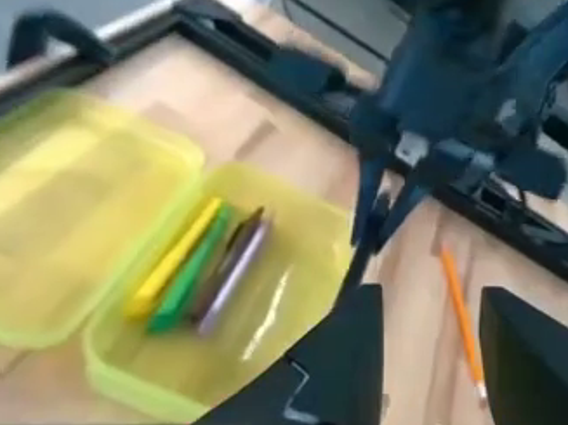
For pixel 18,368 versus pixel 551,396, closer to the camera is pixel 551,396.
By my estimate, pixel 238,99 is 61.6cm from the camera.
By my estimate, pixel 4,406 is 33.7cm from the camera.
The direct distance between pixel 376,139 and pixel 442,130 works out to 4.0cm.
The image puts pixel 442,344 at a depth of 49.0cm.
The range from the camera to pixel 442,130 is 29.4cm.
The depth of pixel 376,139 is 31.8cm.
